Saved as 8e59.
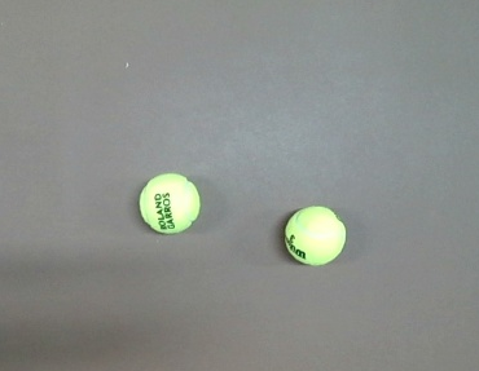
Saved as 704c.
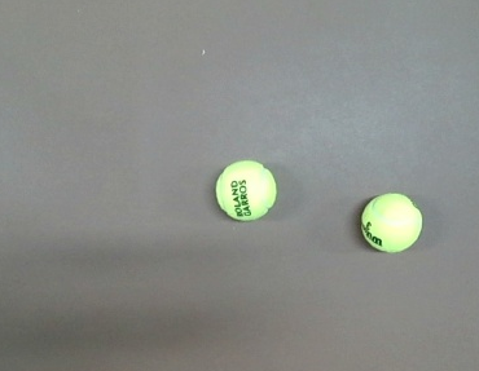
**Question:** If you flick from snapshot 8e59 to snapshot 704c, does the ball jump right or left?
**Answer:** Right.

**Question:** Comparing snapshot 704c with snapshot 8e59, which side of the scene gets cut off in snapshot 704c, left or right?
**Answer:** Right.

